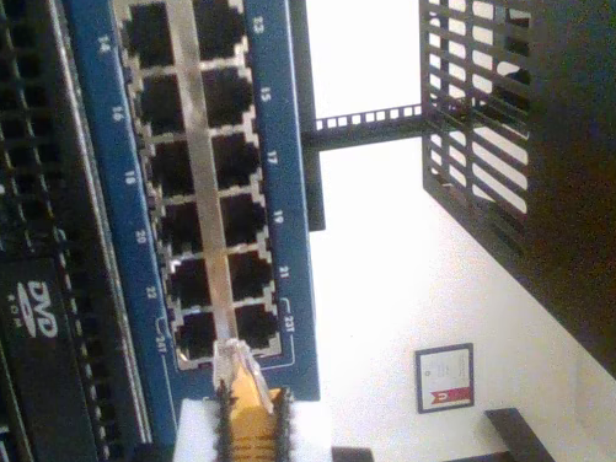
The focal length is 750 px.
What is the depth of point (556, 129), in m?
0.37
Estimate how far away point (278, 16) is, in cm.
15.3
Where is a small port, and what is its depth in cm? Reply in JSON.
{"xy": [236, 160], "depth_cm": 16.5}
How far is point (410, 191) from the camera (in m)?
2.99
